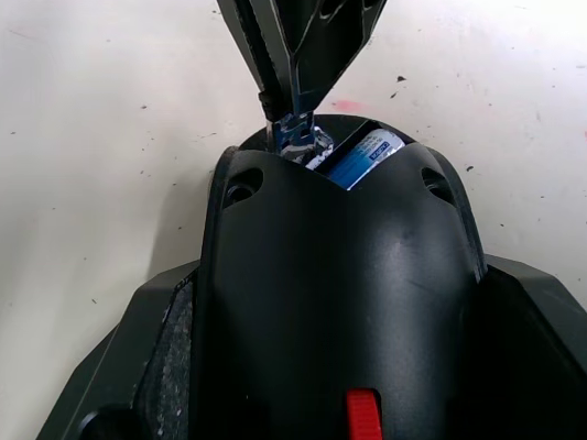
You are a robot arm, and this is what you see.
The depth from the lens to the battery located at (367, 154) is 10 cm.
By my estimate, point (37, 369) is 9 cm from the camera.
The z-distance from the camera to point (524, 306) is 7 cm.
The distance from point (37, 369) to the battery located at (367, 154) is 9 cm.
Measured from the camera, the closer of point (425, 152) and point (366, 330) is point (366, 330).
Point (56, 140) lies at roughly 13 cm from the camera.
